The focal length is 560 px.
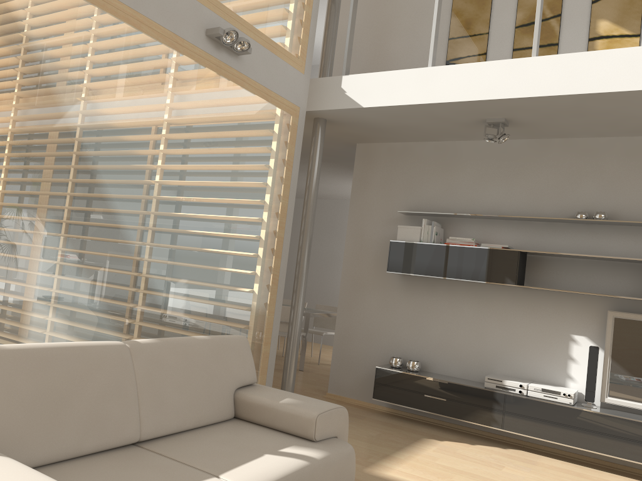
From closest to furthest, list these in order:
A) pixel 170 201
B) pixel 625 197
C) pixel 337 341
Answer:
pixel 170 201
pixel 625 197
pixel 337 341

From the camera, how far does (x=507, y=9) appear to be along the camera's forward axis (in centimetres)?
530

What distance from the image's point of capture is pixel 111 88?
3259 mm

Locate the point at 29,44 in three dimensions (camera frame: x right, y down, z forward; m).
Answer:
(-1.48, -1.00, 2.83)

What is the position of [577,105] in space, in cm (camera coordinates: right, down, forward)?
(187, -99, 406)

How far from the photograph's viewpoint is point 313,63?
1101 centimetres

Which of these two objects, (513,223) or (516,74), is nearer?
(516,74)

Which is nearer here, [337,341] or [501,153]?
[501,153]

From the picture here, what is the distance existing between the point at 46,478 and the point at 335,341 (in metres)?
4.35

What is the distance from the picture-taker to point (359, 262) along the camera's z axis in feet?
19.0

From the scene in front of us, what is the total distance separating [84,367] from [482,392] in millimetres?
3472

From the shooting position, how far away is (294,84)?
483 centimetres

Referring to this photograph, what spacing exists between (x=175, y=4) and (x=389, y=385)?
11.9 ft

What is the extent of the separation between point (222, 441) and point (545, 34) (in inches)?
178

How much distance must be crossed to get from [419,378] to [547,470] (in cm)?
126

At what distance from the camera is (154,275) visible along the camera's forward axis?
3.63 metres

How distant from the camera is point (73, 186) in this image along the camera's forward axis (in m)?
3.09

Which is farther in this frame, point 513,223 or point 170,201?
point 513,223

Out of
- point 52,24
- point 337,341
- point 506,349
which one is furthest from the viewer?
point 337,341

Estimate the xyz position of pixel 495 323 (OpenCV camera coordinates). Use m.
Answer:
(1.57, 0.75, 5.01)

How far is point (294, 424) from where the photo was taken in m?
2.78

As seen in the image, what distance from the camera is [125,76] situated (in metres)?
3.33

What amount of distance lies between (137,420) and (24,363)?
0.56 meters
